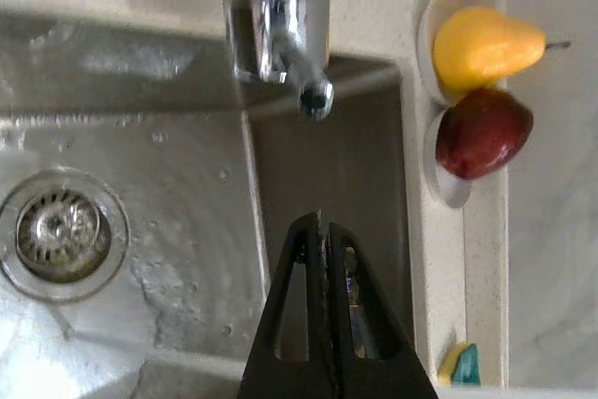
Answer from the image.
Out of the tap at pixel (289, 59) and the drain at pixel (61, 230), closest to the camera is the tap.
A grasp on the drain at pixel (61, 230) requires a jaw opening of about 12cm.
